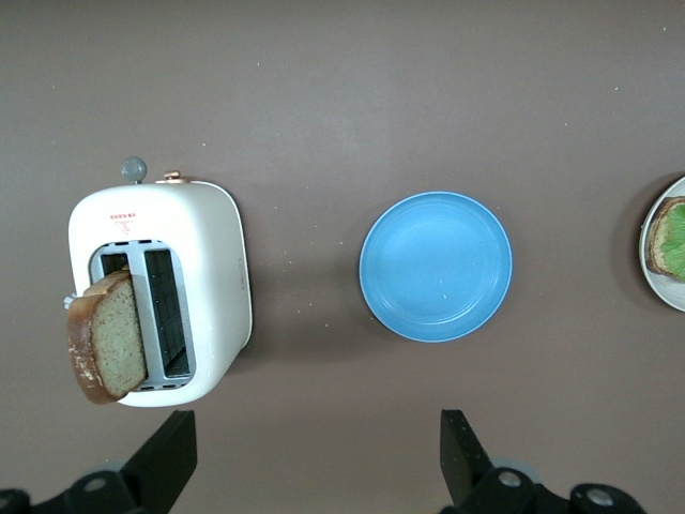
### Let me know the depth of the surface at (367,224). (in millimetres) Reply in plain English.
Estimated at 548 mm.

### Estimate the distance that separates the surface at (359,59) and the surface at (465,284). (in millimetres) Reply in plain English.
Straight line: 319 mm.

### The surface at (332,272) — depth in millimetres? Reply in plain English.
559 mm.

